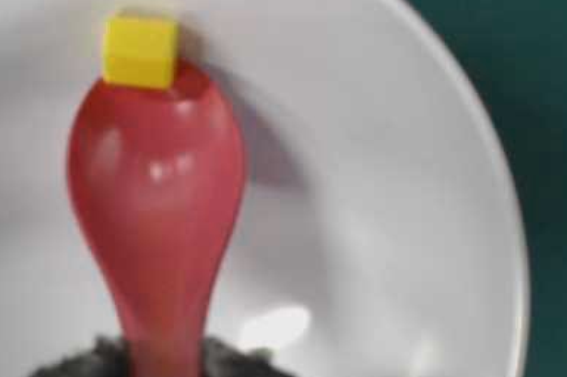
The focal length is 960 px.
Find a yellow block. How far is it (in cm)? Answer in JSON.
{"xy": [139, 50], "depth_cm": 18.9}
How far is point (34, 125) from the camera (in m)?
0.222
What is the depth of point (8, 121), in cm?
21.9
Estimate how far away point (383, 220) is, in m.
0.210
